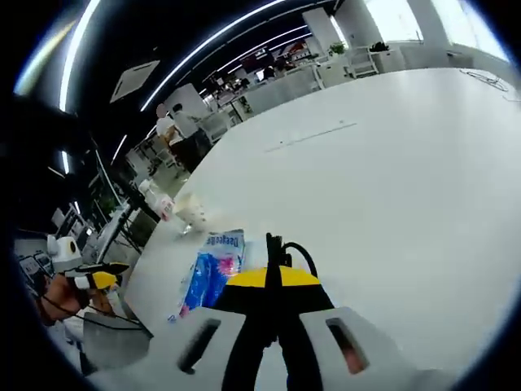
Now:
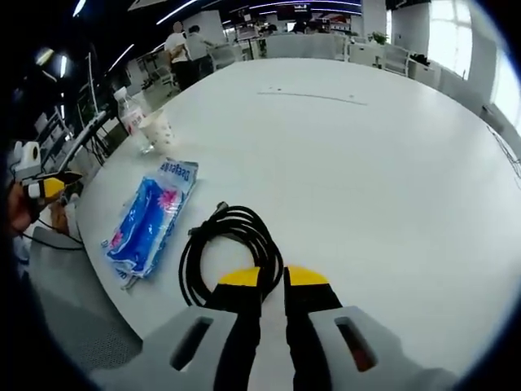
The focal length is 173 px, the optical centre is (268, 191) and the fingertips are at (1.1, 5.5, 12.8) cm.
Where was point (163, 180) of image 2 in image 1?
[217, 251]
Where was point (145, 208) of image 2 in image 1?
[208, 279]
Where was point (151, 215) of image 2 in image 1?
[216, 282]
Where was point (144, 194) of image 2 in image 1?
[203, 267]
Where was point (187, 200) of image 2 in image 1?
[243, 262]
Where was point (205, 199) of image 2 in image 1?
[258, 256]
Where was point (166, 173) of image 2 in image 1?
[215, 245]
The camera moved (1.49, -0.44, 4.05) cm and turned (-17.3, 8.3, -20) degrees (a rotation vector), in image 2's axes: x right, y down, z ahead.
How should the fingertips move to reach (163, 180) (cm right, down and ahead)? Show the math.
Same point in image 1: (217, 251)
Lens distortion: too large to triangulate
Depth by eye ~ 24.1 cm
Right of the camera ~ -16.9 cm
Down from the camera ~ -1.7 cm
From the fingertips = (right, down, depth) - fingertips = (-16.9, -1.7, 24.1) - (1.1, 5.5, 12.8) = (-18.0, -7.2, 11.3) cm
Would closing now pinch that exact spot? no
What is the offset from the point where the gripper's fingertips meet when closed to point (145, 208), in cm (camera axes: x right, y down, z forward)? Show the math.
Same point in image 1: (208, 279)
Lens distortion: too large to triangulate
Depth by eye ~ 18.9 cm
Right of the camera ~ -16.6 cm
Down from the camera ~ 2.4 cm
From the fingertips = (right, down, depth) - fingertips = (-16.6, 2.4, 18.9) - (1.1, 5.5, 12.8) = (-17.7, -3.1, 6.1) cm
Would closing now pinch that exact spot? no
